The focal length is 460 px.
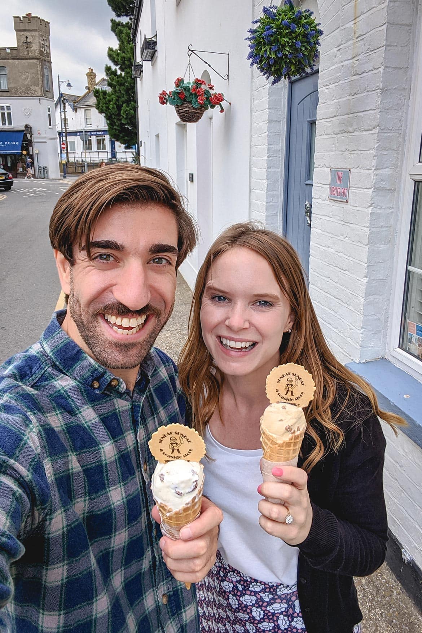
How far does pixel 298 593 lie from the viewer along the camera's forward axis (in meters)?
1.57

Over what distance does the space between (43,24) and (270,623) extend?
57.2m

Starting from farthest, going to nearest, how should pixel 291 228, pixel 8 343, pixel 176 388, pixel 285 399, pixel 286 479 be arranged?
pixel 8 343 → pixel 291 228 → pixel 176 388 → pixel 285 399 → pixel 286 479

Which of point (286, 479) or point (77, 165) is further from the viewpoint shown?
point (77, 165)

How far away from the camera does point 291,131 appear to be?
4270mm

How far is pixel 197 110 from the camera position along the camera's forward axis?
5.64m

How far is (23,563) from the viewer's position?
1.15 meters

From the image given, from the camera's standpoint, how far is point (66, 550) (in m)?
1.15

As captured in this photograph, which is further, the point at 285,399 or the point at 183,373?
the point at 183,373

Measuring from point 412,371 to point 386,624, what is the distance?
1.34 meters

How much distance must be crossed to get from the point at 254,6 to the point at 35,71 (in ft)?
168

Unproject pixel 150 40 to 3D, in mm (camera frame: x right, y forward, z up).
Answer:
(-1606, 12266, 7283)

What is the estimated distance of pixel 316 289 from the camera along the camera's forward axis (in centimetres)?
354

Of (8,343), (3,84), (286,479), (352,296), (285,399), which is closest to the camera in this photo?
(286,479)

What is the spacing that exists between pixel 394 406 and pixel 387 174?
51.6 inches

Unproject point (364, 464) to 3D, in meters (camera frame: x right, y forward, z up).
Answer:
(0.51, 1.53, -0.49)

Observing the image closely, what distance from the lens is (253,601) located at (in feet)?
5.25

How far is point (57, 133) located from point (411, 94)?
62263 millimetres

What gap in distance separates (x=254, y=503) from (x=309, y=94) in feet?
11.2

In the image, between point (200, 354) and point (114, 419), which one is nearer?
point (114, 419)

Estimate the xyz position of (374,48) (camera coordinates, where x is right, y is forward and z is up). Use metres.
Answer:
(0.91, 2.59, 1.50)

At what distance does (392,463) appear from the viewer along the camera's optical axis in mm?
2682

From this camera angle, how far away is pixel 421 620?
2414mm
